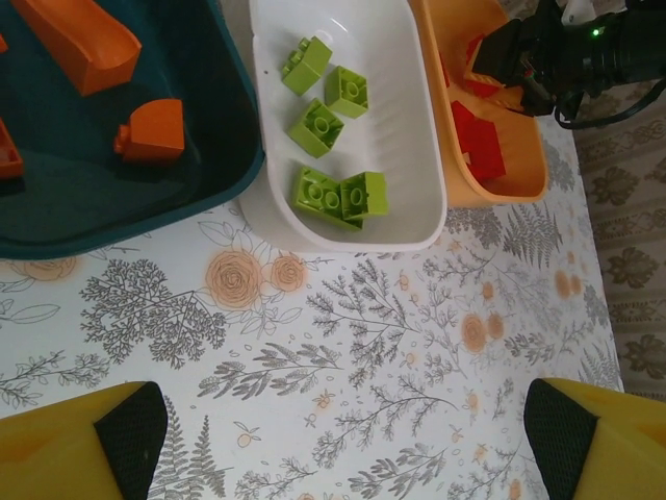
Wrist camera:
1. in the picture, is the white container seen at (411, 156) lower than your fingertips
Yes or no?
no
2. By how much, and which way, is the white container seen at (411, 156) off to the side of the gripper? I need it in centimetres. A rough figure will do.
right by 6
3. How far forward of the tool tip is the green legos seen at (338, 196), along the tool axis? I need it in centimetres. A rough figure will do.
24
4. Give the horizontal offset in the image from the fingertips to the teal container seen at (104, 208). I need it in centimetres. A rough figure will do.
left by 14
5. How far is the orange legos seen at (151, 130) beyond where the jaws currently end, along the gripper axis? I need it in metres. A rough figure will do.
0.16
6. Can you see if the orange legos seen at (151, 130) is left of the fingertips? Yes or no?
yes
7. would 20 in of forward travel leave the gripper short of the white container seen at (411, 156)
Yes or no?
no
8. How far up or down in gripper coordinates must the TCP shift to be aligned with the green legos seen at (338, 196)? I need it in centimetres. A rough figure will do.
down by 3
